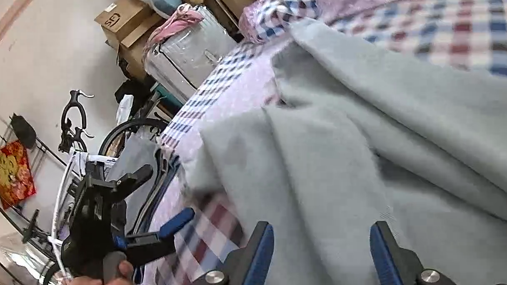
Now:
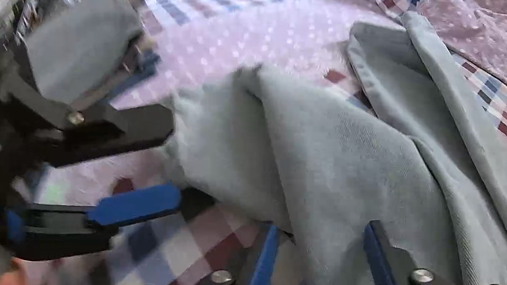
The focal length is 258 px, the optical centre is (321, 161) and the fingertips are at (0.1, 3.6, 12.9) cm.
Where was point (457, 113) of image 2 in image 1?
[340, 75]
